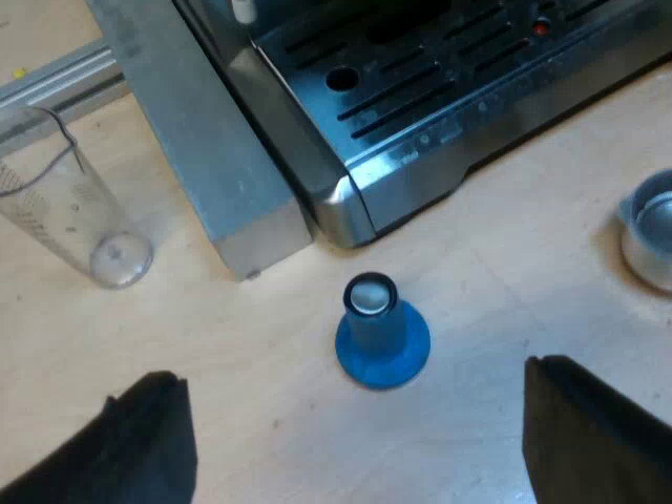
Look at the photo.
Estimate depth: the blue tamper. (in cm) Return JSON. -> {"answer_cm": 30.0}
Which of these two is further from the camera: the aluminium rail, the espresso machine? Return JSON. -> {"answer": "aluminium rail"}
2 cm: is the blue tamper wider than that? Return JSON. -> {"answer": true}
